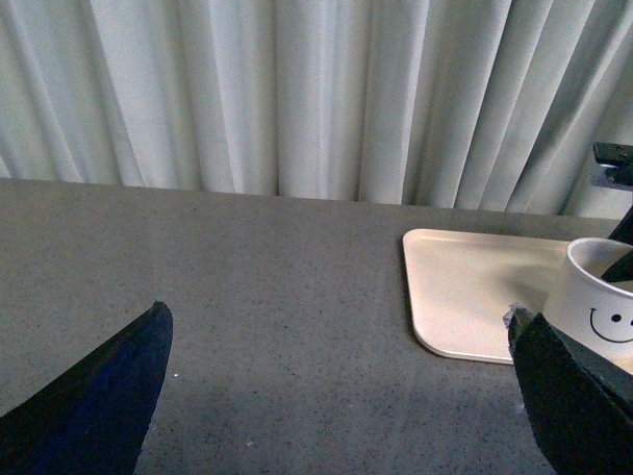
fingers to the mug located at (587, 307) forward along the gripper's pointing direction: 196 millimetres
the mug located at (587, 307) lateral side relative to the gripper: right
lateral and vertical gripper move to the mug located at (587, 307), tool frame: right 239 millimetres, down 164 millimetres
